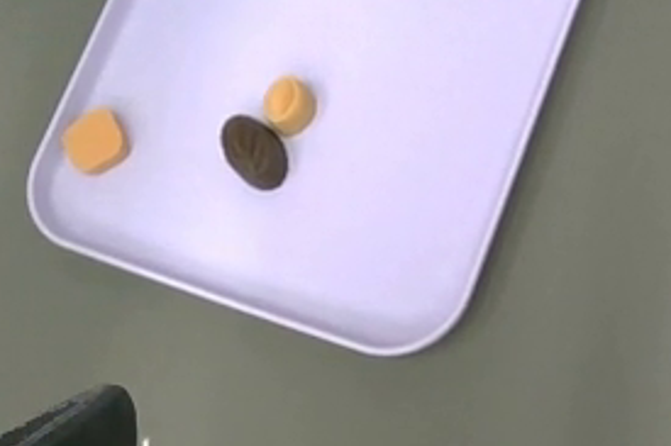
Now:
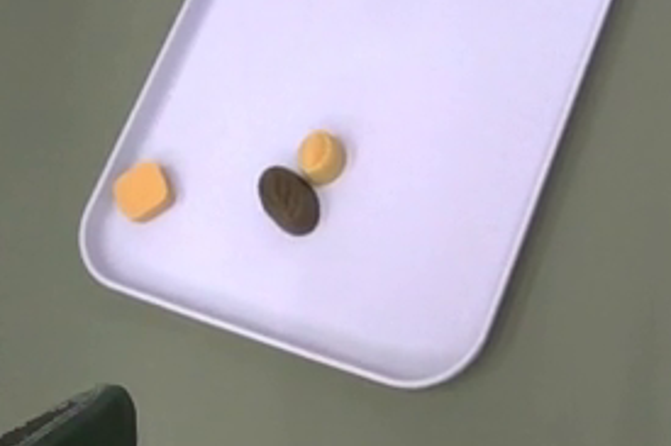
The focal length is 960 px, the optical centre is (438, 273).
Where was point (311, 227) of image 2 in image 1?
[278, 182]
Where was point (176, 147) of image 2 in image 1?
[132, 92]
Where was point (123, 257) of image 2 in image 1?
[75, 213]
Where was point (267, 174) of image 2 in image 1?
[230, 123]
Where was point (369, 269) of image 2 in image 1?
[342, 227]
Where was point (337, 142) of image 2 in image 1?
[306, 88]
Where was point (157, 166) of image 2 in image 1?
[111, 114]
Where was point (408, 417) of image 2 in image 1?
[385, 387]
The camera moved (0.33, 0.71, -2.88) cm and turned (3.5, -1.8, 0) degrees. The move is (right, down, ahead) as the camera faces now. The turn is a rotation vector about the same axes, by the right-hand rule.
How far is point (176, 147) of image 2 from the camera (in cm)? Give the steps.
Same point in image 1: (132, 92)
Lens distortion: small
Corrected for the turn = (132, 92) rotated by (-3.5, 1.8, 0) degrees = (168, 154)
Parallax in x = 168 - 176 = -8 px, too small to triangulate
Estimated depth: about 49.3 cm
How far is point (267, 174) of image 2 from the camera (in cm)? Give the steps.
Same point in image 1: (230, 123)
Lens distortion: small
Corrected for the turn = (230, 123) rotated by (-3.5, 1.8, 0) degrees = (263, 183)
Parallax in y = 183 - 174 = 9 px, too small to triangulate
Estimated depth: about 45.5 cm
